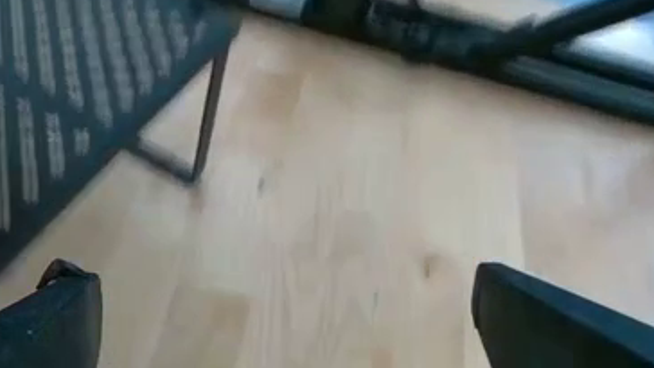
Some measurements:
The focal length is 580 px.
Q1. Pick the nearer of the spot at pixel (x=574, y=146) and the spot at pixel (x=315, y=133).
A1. the spot at pixel (x=315, y=133)

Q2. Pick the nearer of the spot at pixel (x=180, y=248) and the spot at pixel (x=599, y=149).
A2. the spot at pixel (x=180, y=248)

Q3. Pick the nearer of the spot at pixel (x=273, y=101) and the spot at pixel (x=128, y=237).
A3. the spot at pixel (x=128, y=237)

